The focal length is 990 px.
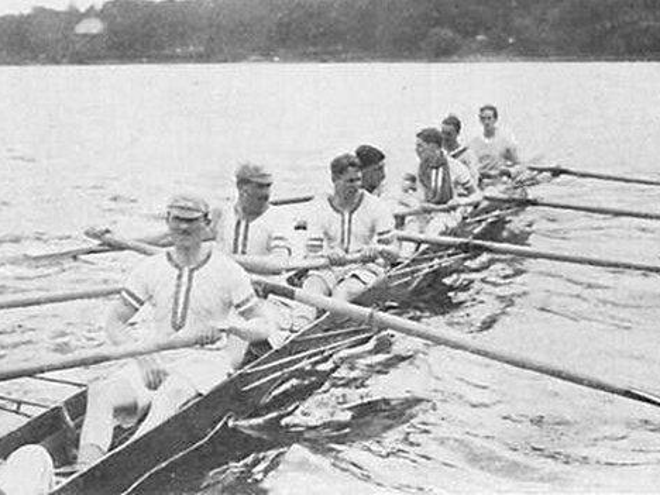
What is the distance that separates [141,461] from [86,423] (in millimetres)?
374

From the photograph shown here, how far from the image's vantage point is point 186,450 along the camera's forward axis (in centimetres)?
584

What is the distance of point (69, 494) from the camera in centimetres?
455

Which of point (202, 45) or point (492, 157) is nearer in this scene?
point (492, 157)

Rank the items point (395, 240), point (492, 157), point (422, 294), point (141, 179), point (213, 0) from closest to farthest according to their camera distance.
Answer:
point (395, 240), point (422, 294), point (492, 157), point (141, 179), point (213, 0)

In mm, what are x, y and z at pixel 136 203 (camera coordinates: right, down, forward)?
(-3917, -883, 19967)

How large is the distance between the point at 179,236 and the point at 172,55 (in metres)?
66.8

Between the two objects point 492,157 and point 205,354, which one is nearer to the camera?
point 205,354

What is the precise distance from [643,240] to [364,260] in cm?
871

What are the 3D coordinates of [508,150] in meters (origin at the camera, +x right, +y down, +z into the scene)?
(2.61, -1.43, 14.57)

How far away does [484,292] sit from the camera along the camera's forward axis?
39.7 ft

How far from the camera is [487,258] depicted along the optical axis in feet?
46.0

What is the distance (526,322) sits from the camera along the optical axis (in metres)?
10.9

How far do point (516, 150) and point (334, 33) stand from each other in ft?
152

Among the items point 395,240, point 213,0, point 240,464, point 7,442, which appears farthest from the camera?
point 213,0

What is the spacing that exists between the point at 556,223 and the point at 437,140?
6.57 m

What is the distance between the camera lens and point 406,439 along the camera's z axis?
7339 mm

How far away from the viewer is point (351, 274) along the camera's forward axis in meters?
8.43

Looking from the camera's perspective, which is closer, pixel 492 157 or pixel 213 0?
pixel 492 157

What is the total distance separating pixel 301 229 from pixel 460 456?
295 cm

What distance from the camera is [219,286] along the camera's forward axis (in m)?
5.79

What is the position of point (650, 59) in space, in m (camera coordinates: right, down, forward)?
(16.04, -9.38, 49.88)

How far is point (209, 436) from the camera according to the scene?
6133 millimetres
